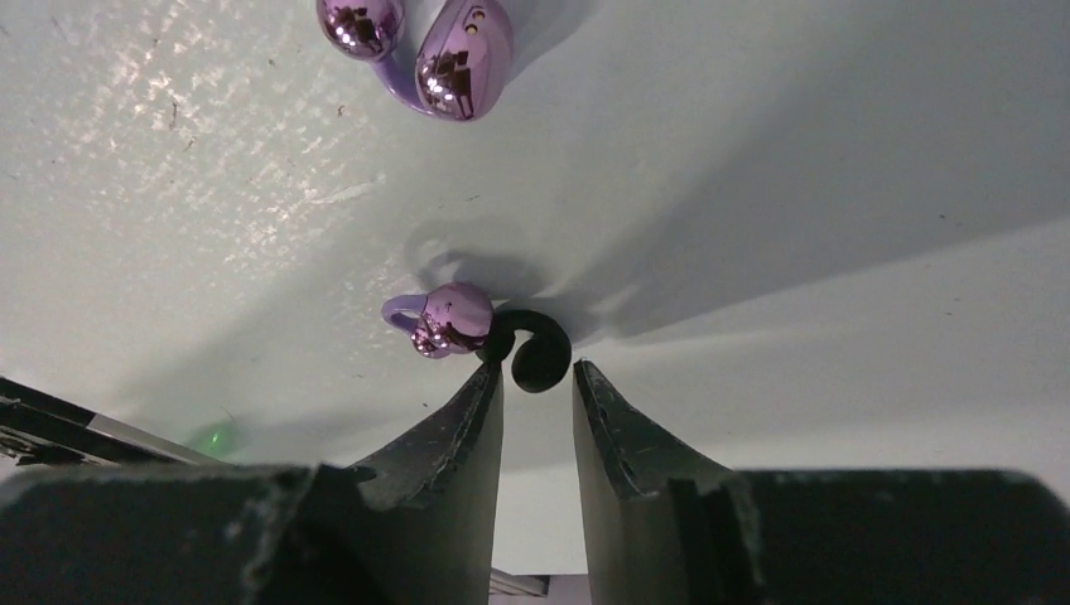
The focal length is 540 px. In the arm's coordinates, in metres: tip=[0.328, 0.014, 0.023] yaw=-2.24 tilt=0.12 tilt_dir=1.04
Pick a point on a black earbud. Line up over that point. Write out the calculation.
Black earbud: pixel (540, 359)
Going straight down, the gripper lands at: (537, 366)
Error right in the picture: about 0.000 m
Error up in the picture: about 0.003 m
Picture right, in the arm's axes = (cos(yaw), sin(yaw)) = (cos(-2.24), sin(-2.24)) = (-0.620, -0.784)
Picture up, in the arm's axes = (-sin(yaw), cos(yaw)) = (0.784, -0.620)
Move = error right * picture right + error up * picture up = 0.000 * (-0.620, -0.784) + 0.003 * (0.784, -0.620) = (0.002, -0.002) m
Target = tip + move = (0.328, 0.014) + (0.002, -0.002) = (0.330, 0.012) m
Distance to move = sqrt(0.002^2 + (-0.002)^2) = 0.003 m
Already lined up (within 0.02 m)? 0.003 < 0.02, so yes
